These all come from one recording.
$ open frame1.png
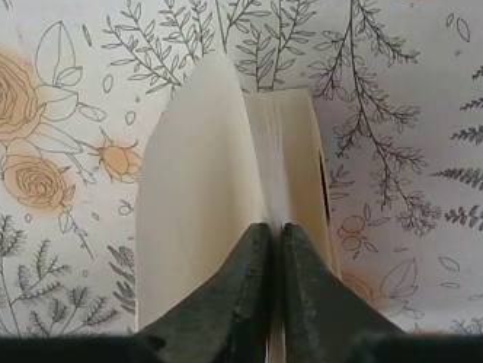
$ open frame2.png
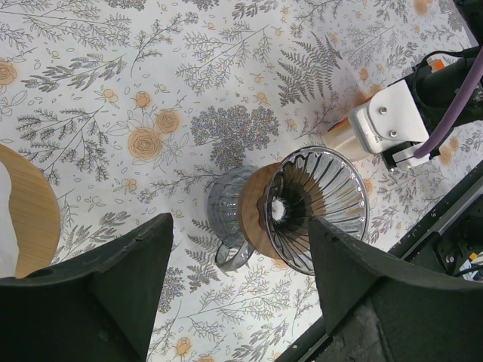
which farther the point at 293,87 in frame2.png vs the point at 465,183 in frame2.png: the point at 465,183 in frame2.png
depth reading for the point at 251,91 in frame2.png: 0.42 m
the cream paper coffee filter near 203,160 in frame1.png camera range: 0.19 m
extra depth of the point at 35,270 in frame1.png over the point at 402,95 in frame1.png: 0.07 m
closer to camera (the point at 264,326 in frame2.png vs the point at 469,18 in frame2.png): the point at 469,18 in frame2.png
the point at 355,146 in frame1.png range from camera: 0.22 m
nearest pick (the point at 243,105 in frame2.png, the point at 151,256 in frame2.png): the point at 151,256 in frame2.png
